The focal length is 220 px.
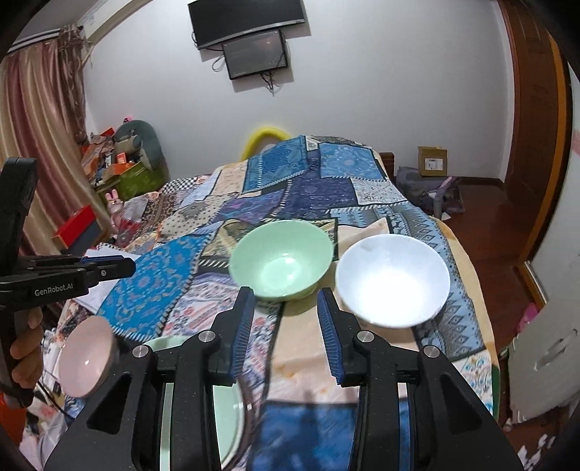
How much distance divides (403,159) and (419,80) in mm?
649

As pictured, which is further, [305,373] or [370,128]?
[370,128]

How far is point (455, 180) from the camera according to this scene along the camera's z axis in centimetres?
108.1

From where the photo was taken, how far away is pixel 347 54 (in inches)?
40.37

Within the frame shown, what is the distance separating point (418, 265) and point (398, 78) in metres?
1.505

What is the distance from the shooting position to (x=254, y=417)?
0.589 ft

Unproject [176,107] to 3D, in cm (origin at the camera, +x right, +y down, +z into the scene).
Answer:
(-82.2, -102.2, 135.3)

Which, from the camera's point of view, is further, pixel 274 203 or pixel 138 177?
pixel 138 177

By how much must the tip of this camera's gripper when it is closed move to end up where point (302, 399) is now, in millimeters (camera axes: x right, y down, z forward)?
(19, 128, 61)

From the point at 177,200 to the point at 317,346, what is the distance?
1018 mm

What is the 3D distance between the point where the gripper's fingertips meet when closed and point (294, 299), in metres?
0.169

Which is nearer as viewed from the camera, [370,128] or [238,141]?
[370,128]

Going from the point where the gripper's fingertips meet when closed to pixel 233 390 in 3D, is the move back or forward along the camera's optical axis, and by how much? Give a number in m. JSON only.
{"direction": "forward", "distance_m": 0.059}

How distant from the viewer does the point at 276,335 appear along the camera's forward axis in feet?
0.821

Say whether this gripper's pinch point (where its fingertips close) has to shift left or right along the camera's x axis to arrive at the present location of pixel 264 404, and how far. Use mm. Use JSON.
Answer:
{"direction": "left", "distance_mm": 21}

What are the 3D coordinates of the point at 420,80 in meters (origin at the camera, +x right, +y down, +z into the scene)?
(0.946, -1.111, 1.027)

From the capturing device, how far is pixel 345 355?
7.1 cm

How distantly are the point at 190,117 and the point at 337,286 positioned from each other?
67.23 inches

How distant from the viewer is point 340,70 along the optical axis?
1108mm

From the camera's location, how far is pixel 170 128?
1459 mm

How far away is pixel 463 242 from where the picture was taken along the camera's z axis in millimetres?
1029

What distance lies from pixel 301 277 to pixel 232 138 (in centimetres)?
149.2

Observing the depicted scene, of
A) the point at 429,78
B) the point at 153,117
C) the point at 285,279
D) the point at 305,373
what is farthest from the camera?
the point at 153,117

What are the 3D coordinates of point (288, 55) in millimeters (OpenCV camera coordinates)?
(32, -1197, 1084)

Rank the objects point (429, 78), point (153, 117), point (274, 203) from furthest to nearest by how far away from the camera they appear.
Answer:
point (153, 117) > point (429, 78) > point (274, 203)

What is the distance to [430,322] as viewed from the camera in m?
0.215

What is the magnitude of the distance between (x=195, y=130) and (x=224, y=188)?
1.022 meters
